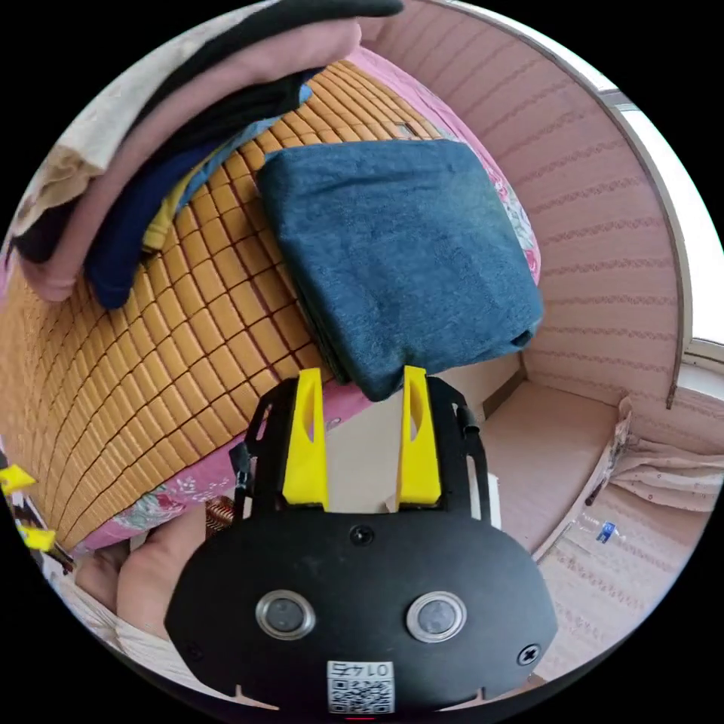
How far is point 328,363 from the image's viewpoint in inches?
5.94

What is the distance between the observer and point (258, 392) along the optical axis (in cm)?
14.4

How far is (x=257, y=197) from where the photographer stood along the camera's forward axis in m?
0.124

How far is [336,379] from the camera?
0.503 feet

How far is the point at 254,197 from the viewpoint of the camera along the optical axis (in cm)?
12.2

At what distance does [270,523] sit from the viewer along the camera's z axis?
4.5 centimetres
